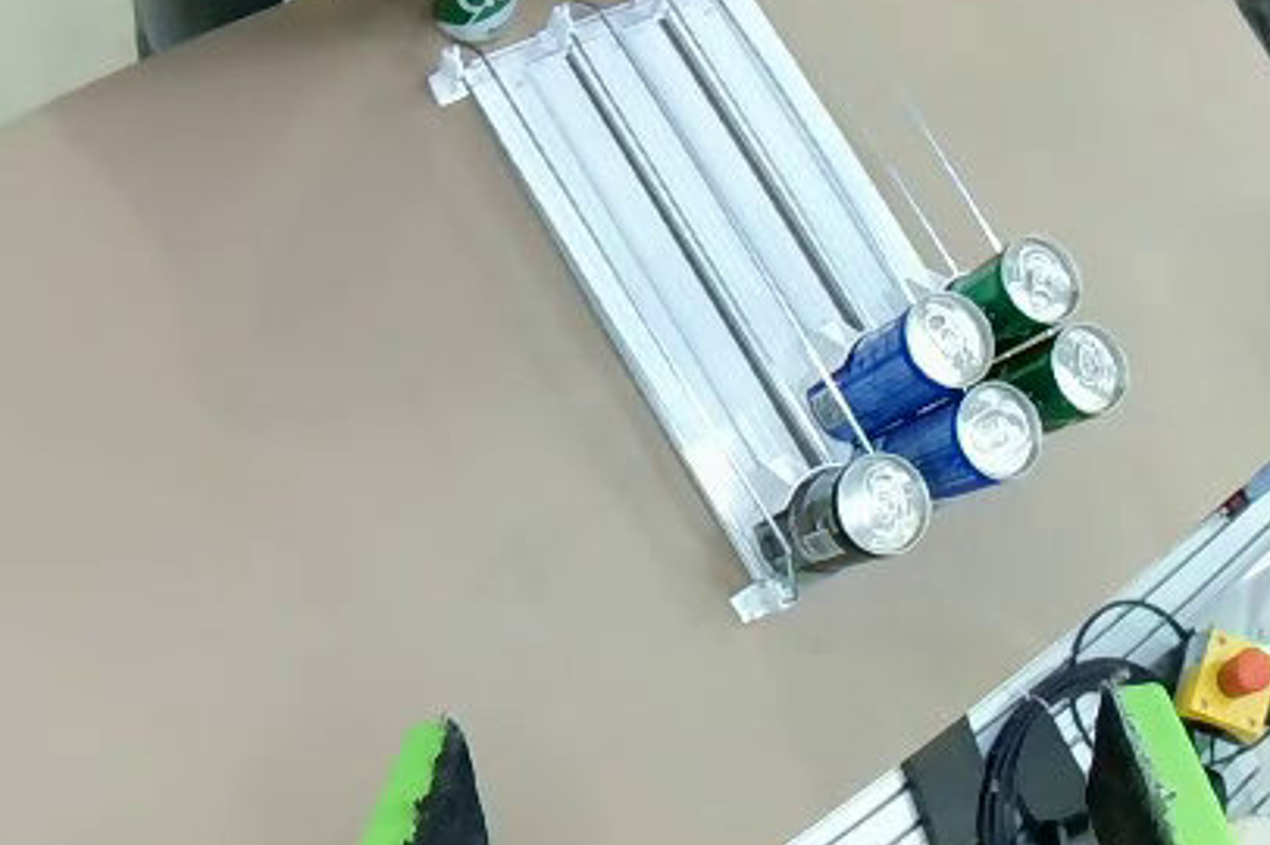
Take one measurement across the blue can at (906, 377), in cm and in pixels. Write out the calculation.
True size ~ 4.8 cm
Opposite edges: (876, 331), (926, 407)
Size in pixels = sqrt((926 - 876)**2 + (407 - 331)**2) = 91 px
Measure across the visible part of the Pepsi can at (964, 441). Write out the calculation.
True size ~ 4.6 cm
Opposite edges: (946, 406), (988, 486)
Size in pixels = sqrt((988 - 946)**2 + (486 - 406)**2) = 90 px
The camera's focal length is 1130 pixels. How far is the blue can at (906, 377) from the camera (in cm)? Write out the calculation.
Depth = focal length * true size / size in pixels = 1130 * 4.8 / 91 = 59.6 cm
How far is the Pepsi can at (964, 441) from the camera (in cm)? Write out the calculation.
Depth = focal length * true size / size in pixels = 1130 * 4.6 / 90 = 57.8 cm
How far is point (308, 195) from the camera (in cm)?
63.1
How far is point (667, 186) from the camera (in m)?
0.697
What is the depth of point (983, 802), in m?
0.818
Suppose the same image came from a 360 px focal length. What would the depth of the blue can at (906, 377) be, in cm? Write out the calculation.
Depth = focal length * true size / size in pixels = 360 * 4.8 / 91 = 19.0 cm
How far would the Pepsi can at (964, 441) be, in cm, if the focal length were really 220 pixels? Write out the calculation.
Depth = focal length * true size / size in pixels = 220 * 4.6 / 90 = 11.2 cm
